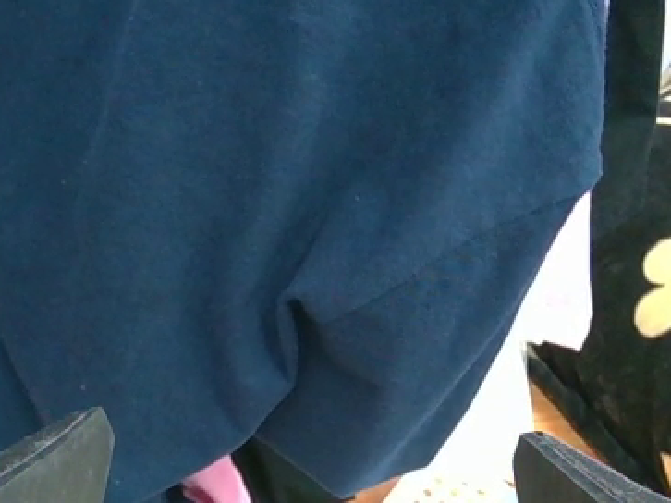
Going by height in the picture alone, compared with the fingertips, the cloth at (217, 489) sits lower.
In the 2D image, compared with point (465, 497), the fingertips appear higher.
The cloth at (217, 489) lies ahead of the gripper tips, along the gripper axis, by 13.2 cm.
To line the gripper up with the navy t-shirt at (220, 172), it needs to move 2.9 cm left.
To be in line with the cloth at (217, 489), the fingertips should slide 6.0 cm left.
